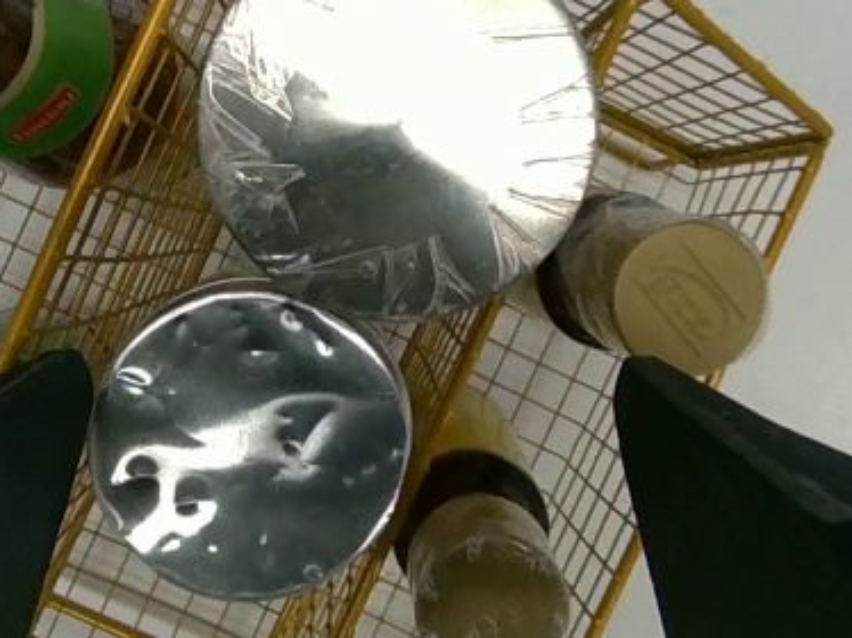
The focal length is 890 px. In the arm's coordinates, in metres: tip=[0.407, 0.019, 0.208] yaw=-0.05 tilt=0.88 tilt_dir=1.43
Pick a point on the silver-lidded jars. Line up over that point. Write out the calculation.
Silver-lidded jars: pixel (399, 115)
Going straight down, the gripper lands at: (348, 365)
Error right in the image ≈ 0.008 m
Error up in the image ≈ 0.042 m
Image right, in the arm's axes = (cos(yaw), sin(yaw)) = (cos(-0.05), sin(-0.05)) = (0.999, -0.050)
Image up, in the arm's axes = (-sin(yaw), cos(yaw)) = (0.050, 0.999)
Move = error right · image right + error up · image up = 0.008 · (0.999, -0.050) + 0.042 · (0.050, 0.999) = (0.010, 0.042) m
New position = tip + move = (0.407, 0.019) + (0.010, 0.042) = (0.417, 0.061) m
Distance to move = √(0.010² + 0.042²) = 0.043 m
Lined up before moving (within 0.02 m)? 0.043 ≥ 0.02, so no
